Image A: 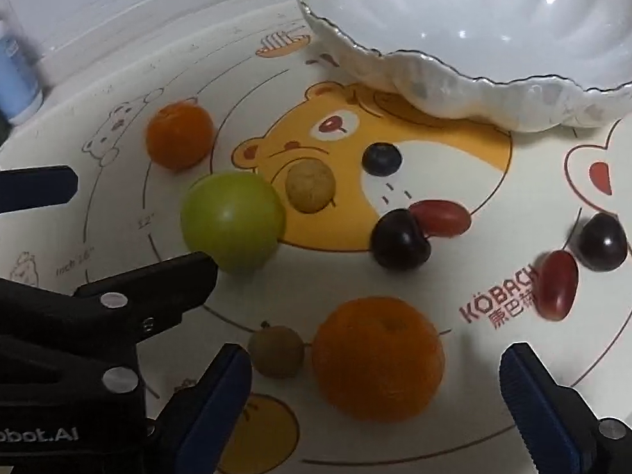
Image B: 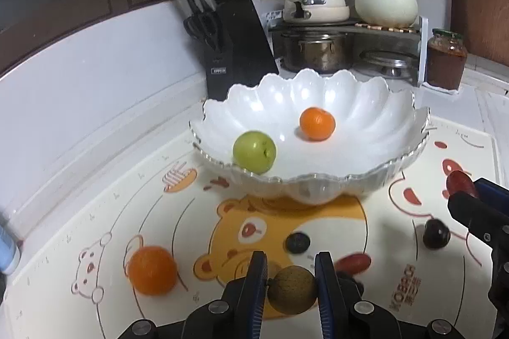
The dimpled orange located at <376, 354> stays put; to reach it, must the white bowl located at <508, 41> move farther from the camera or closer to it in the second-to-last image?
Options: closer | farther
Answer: closer
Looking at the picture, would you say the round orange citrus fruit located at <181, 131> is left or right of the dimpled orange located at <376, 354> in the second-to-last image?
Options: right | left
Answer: left
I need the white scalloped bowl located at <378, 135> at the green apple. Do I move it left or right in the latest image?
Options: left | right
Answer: left
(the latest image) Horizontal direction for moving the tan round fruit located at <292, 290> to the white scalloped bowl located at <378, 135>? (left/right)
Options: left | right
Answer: right
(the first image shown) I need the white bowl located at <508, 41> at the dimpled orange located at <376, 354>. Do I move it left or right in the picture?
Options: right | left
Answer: left
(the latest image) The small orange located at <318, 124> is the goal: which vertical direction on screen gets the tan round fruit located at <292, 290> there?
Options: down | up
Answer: up
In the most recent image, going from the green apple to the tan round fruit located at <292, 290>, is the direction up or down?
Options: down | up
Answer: down
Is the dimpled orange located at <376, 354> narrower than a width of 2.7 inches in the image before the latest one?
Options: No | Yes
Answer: Yes
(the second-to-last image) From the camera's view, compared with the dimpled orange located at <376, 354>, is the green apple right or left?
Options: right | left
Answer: left
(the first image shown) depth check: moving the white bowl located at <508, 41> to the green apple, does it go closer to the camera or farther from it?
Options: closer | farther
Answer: closer
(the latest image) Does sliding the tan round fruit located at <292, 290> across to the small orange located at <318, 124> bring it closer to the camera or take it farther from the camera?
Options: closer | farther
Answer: farther
